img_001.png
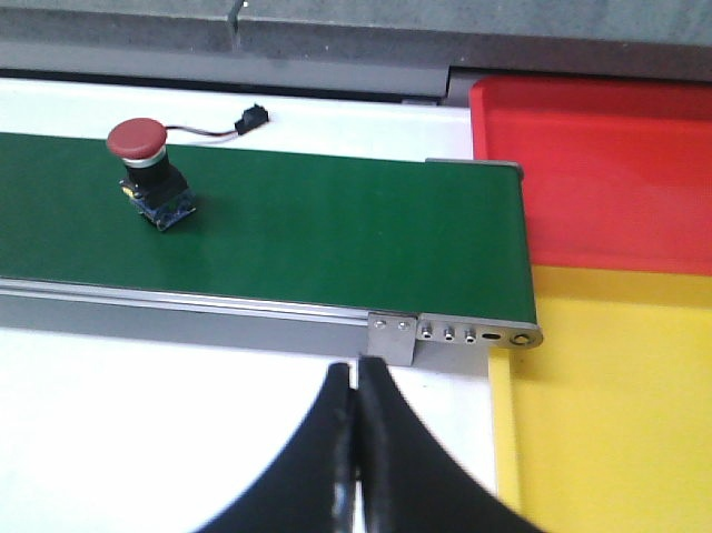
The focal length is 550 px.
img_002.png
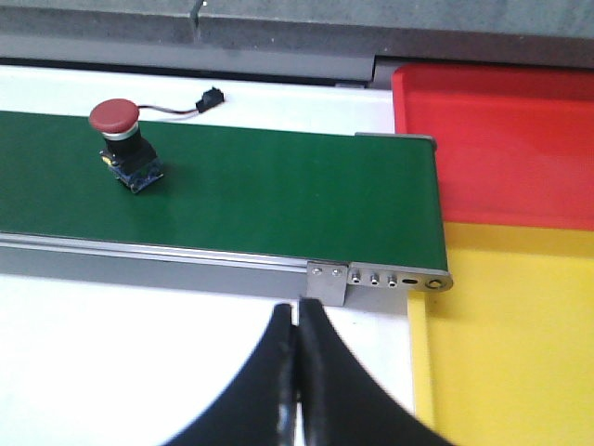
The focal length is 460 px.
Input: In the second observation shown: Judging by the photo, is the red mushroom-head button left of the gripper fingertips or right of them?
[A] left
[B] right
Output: [A]
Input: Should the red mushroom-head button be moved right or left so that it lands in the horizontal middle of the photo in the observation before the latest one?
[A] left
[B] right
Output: [B]
